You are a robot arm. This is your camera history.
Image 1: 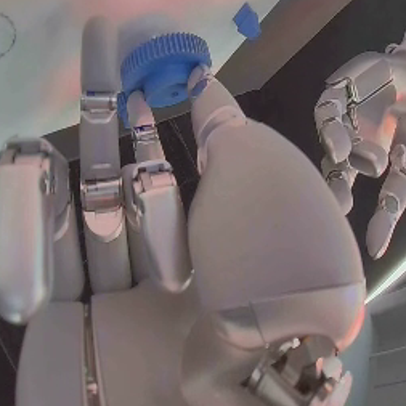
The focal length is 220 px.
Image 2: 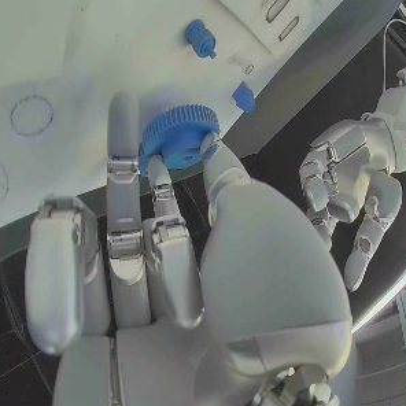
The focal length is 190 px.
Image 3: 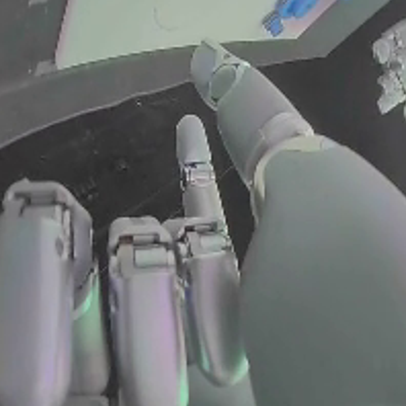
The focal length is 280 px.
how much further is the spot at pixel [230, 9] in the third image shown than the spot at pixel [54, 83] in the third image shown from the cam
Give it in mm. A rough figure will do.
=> 47
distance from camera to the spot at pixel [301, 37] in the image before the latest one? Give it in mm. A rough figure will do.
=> 162
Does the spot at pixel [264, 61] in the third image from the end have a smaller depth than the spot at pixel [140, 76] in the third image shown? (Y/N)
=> N
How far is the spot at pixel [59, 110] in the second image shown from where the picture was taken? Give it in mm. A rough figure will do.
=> 79
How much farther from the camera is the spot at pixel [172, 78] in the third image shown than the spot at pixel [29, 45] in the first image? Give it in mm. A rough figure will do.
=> 238
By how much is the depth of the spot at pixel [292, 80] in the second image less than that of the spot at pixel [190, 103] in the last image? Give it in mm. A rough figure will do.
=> 660
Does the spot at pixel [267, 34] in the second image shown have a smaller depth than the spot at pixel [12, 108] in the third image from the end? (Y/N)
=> N
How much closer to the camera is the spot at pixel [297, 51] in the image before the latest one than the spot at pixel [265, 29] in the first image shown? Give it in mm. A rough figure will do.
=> 53
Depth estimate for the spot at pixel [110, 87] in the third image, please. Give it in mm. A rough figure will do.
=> 245
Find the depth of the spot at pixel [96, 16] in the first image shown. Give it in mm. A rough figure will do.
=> 81
